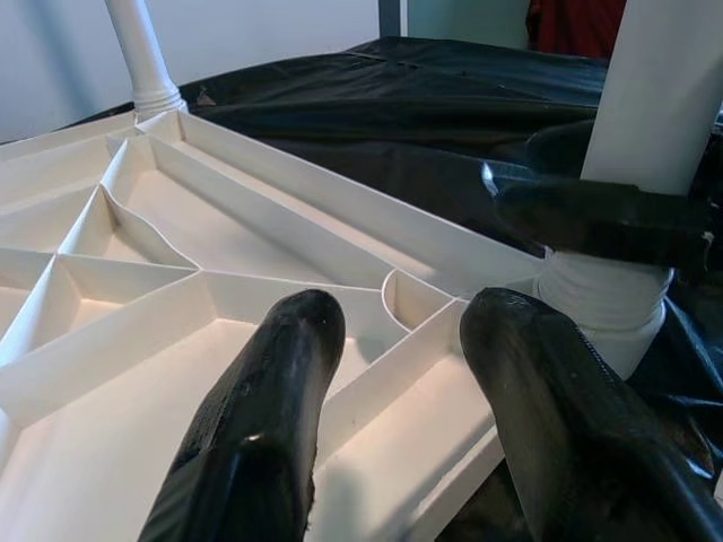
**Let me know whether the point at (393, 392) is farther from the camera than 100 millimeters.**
yes

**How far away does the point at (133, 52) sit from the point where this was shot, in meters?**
0.424 meters

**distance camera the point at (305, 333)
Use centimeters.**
8.1 centimeters

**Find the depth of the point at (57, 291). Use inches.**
8.9 inches

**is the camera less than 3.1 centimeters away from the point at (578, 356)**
no

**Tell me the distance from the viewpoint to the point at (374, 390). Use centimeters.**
16.7 centimeters

